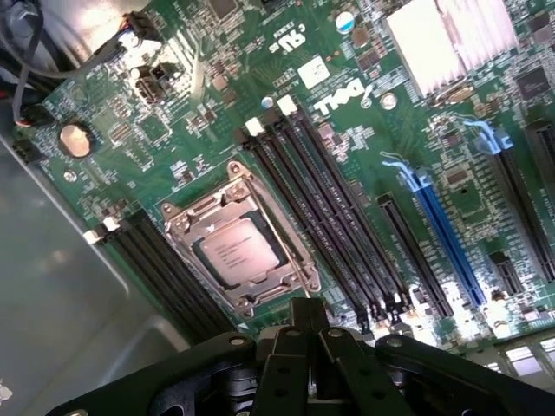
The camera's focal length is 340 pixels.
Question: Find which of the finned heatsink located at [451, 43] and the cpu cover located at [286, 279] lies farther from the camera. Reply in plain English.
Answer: Of the finned heatsink located at [451, 43] and the cpu cover located at [286, 279], the more remote from the camera is the cpu cover.

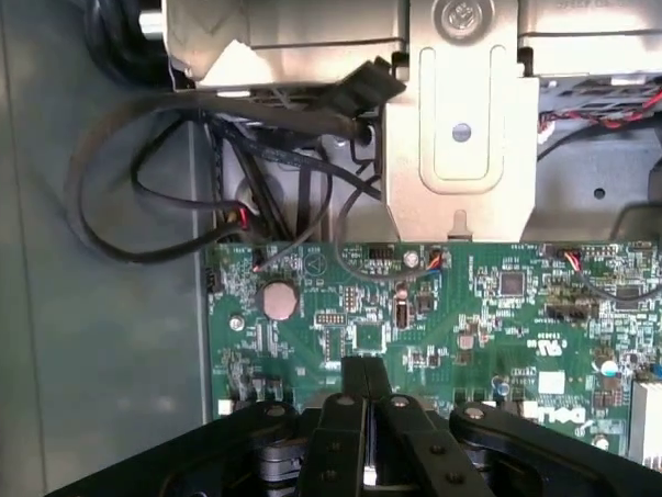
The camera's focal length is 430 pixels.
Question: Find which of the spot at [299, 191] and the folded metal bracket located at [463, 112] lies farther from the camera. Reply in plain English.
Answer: Of the spot at [299, 191] and the folded metal bracket located at [463, 112], the more remote from the camera is the spot at [299, 191].

